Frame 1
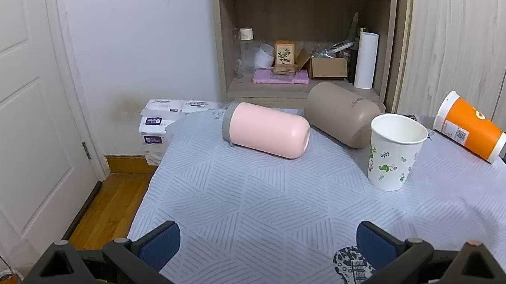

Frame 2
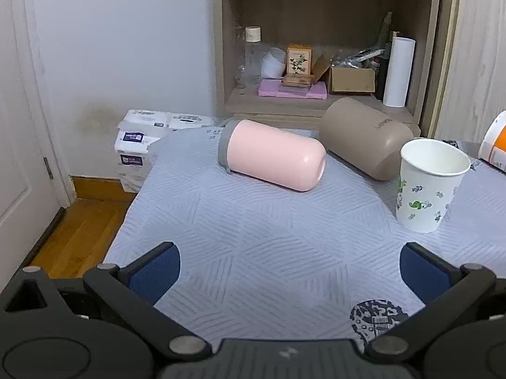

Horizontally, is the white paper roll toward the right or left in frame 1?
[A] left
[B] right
[B]
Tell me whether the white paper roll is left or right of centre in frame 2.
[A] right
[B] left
[A]
